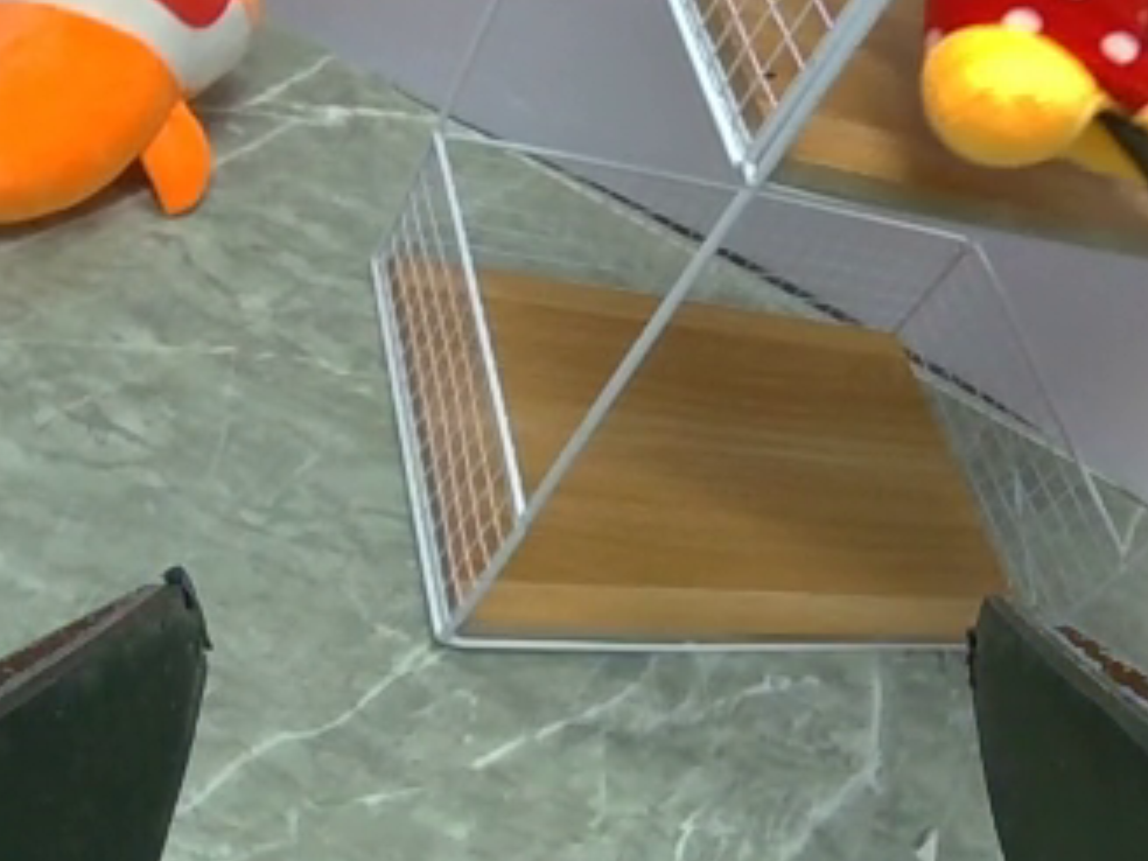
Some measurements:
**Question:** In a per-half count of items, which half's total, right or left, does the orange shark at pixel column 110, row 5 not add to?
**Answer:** right

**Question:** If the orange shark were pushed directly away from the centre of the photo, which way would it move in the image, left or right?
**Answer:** left

